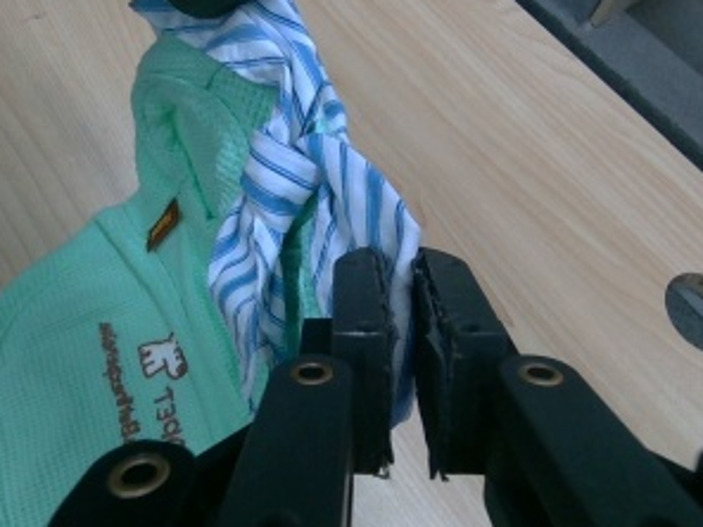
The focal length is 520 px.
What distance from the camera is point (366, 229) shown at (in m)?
0.09

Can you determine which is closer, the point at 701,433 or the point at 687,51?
the point at 701,433

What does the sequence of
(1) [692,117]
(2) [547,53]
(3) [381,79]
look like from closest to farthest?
(3) [381,79]
(2) [547,53]
(1) [692,117]

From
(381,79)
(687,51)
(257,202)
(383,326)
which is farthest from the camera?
(687,51)

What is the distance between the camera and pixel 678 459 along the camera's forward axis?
25.3 centimetres

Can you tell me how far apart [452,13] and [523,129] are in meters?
0.11

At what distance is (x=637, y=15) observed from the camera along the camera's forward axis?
1.29 meters

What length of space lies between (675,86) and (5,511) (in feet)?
4.67

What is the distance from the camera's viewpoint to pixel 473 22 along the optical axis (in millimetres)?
368

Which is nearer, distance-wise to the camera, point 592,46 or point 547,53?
point 547,53

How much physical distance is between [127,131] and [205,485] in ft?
0.90

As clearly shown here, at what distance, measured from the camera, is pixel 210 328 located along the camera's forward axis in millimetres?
232

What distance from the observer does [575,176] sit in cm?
32.0

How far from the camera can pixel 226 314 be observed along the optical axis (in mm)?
103

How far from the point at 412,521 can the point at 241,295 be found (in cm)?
17.0

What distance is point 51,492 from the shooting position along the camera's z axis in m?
0.21

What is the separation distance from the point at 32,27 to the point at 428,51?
0.25 meters

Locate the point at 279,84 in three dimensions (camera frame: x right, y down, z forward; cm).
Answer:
(-1.6, -4.0, 11.3)

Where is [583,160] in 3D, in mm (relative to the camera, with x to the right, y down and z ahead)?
(147, -66, 327)

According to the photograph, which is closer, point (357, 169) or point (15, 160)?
point (357, 169)

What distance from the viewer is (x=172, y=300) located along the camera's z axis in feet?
0.80

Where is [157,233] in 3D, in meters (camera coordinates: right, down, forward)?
(-0.092, -0.014, 0.246)

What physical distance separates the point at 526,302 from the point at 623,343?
5.6cm
